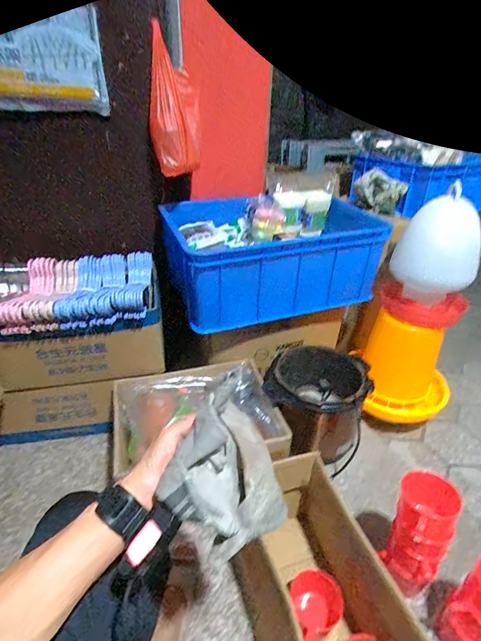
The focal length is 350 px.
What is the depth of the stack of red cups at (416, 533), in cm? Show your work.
Edges: (440, 475), (404, 595)
True size: about 24.7 cm
Size in the image = sqrt((440 - 404)^2 + (595 - 475)^2) = 125 px
Depth = focal length * true size / size in the image = 350 * 24.7 / 125 = 69.2 cm
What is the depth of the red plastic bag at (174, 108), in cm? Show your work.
Edges: (161, 32), (161, 172)
True size: about 38.3 cm
Size in the image = 172 - 32 = 140 px
Depth = focal length * true size / size in the image = 350 * 38.3 / 140 = 95.7 cm
